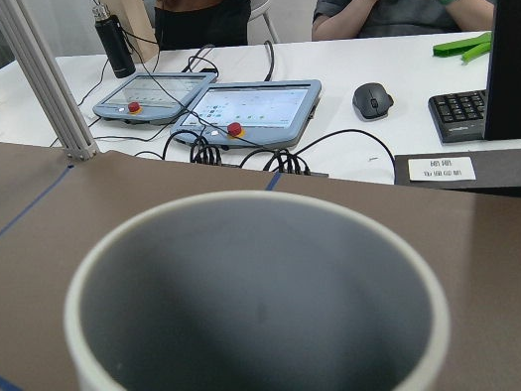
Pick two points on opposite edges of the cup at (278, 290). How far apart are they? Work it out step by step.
Actual span ≈ 8.2 cm
Opposite edges: (68, 290), (441, 290)
Span in the image = 441 − 68 = 373 px
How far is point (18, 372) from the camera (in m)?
0.508
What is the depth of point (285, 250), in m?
0.142
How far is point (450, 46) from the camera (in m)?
1.025
